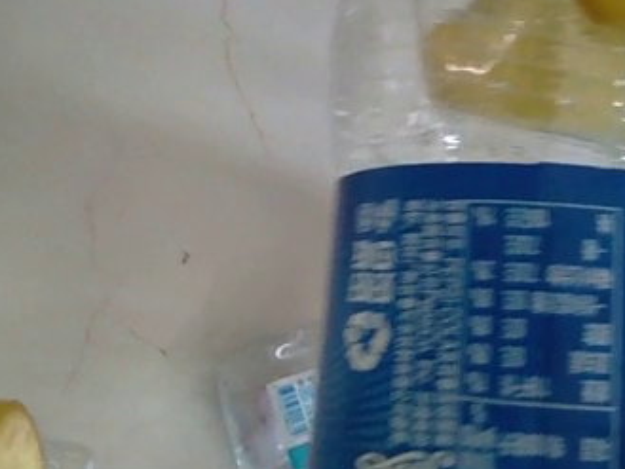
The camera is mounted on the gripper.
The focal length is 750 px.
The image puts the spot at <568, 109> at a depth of 8.3 cm.
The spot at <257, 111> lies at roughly 42.5 cm from the camera.
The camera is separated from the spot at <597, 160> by 8.1 cm.
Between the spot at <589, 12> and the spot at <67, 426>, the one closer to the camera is the spot at <589, 12>.
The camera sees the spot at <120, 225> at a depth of 37.0 cm.
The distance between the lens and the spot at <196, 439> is 35.9 cm.
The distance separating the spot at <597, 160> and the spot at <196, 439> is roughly 30.8 cm.
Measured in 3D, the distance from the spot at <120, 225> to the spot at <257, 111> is 10.5 cm.
